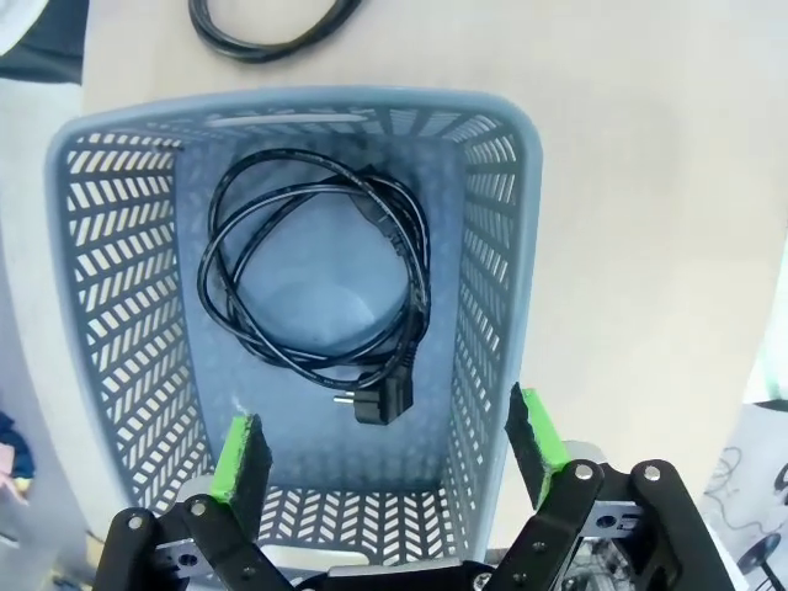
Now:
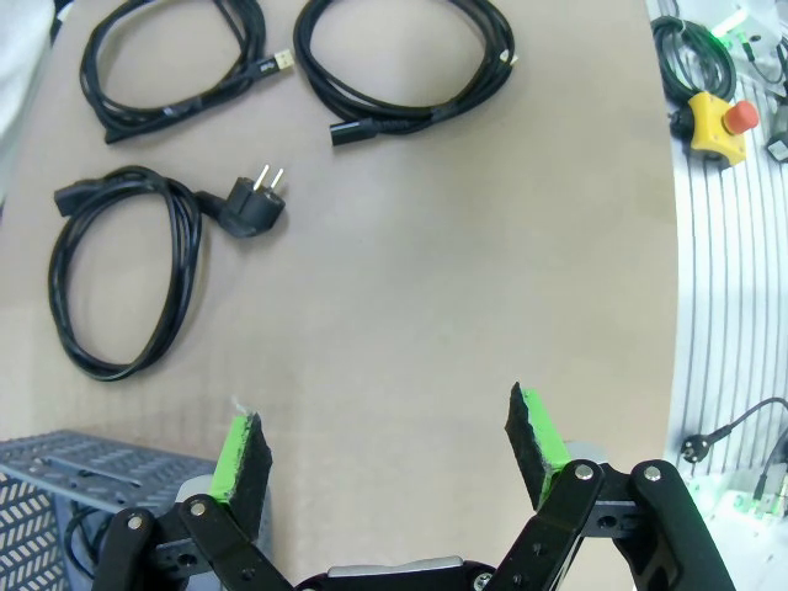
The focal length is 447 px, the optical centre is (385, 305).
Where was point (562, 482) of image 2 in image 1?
on the gripper
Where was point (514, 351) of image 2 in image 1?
[675, 48]
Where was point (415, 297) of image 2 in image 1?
out of view
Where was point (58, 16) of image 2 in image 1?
out of view
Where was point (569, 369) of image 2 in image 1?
[717, 75]
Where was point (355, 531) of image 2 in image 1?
[549, 206]
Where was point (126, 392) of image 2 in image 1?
[288, 73]
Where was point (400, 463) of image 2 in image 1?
[591, 134]
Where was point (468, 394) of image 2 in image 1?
[644, 77]
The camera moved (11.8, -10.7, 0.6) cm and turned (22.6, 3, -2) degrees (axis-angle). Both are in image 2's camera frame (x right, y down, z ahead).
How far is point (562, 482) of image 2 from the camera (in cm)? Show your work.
In image 1: it moves with the camera, so can't triangulate
Depth by eye: about 9.2 cm
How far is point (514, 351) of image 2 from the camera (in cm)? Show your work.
In image 1: (675, 48)
Lens distortion: too large to triangulate
Depth by eye: about 30.3 cm
